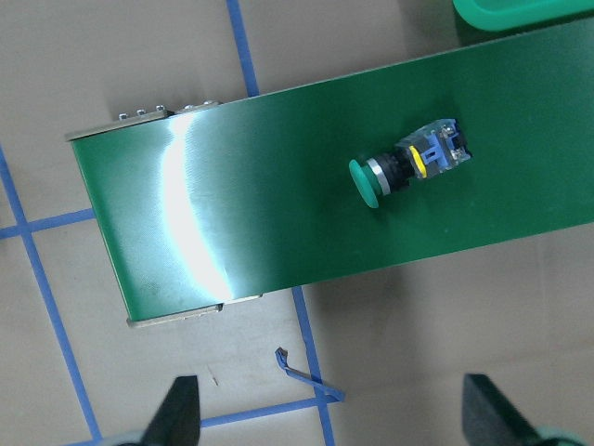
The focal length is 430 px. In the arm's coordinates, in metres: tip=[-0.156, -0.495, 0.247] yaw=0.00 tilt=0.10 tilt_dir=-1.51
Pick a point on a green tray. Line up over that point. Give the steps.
Green tray: at (485, 14)
Going straight down, the gripper lands at: (313, 250)
Error right in the picture ~ 0.140 m
Error up in the picture ~ 0.183 m
Picture right, in the arm's axes = (cos(yaw), sin(yaw)) = (cos(0.00), sin(0.00)) = (1.000, 0.000)
Picture up, in the arm's axes = (-sin(yaw), cos(yaw)) = (0.000, 1.000)
Move = error right * picture right + error up * picture up = 0.140 * (1.000, 0.000) + 0.183 * (0.000, 1.000) = (0.140, 0.183) m
New position = tip + move = (-0.156, -0.495) + (0.140, 0.183) = (-0.016, -0.312) m
Length of the move = sqrt(0.140**2 + 0.183**2) = 0.230 m
Lined up before moving (within 0.02 m)? 0.230 >= 0.02, so no
